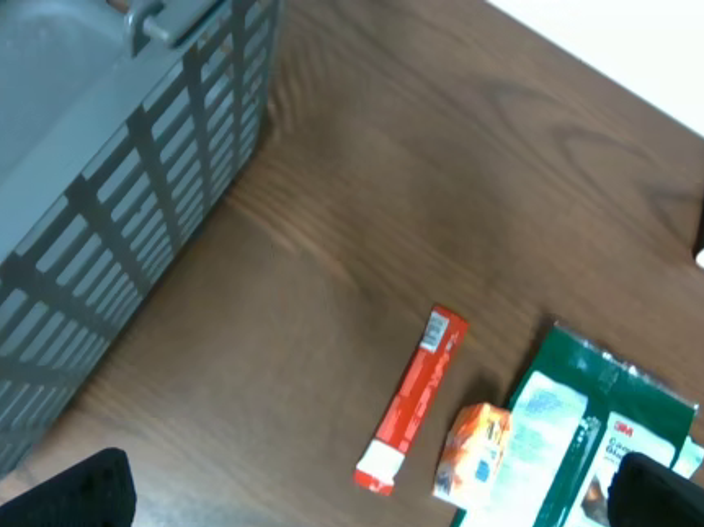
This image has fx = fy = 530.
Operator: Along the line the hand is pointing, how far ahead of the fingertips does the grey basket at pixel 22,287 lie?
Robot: 0.117 metres
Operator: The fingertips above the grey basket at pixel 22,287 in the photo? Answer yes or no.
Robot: No
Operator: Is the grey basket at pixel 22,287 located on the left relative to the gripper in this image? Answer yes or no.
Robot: Yes
